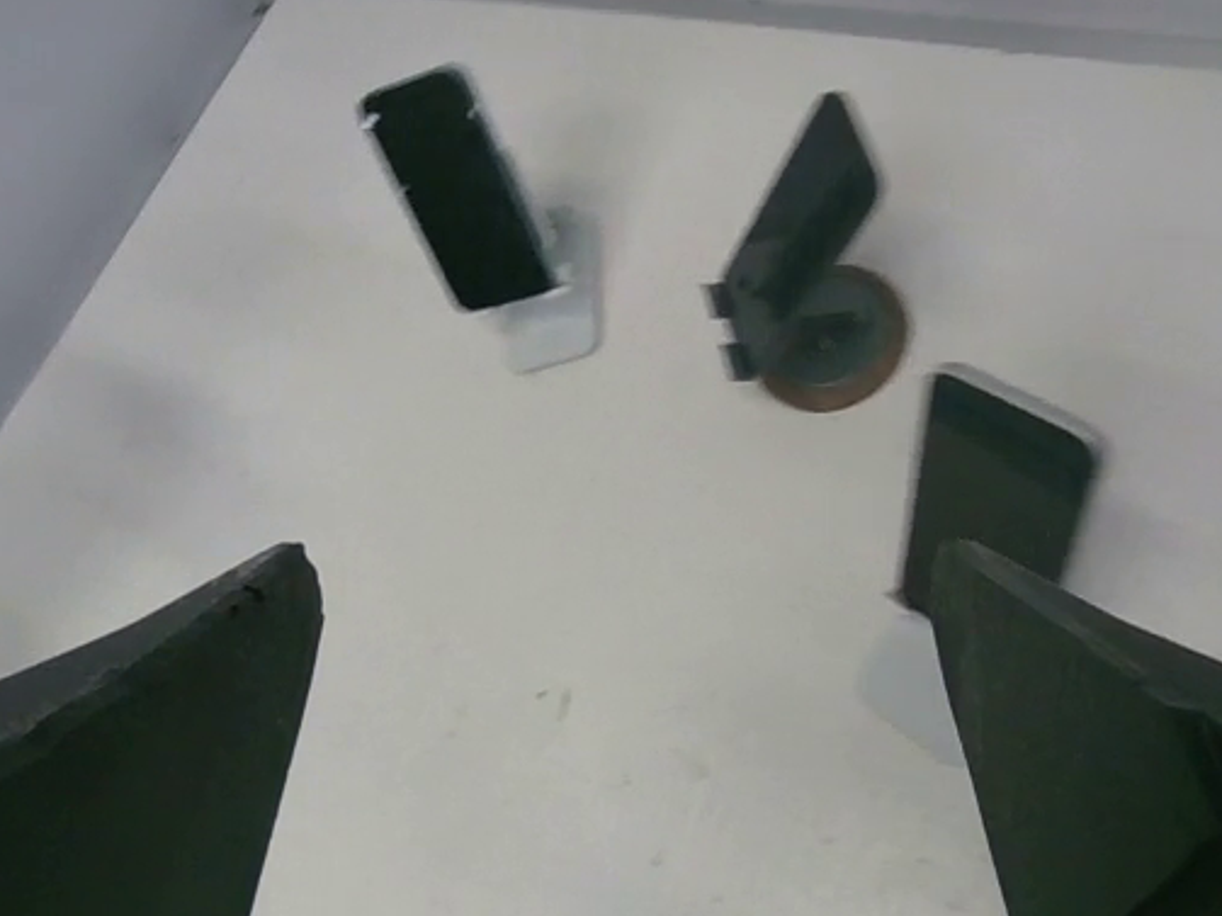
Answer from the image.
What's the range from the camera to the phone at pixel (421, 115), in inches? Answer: 23.2in
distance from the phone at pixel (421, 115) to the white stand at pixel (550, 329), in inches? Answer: 6.3in
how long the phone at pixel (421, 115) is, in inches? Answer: 5.6in
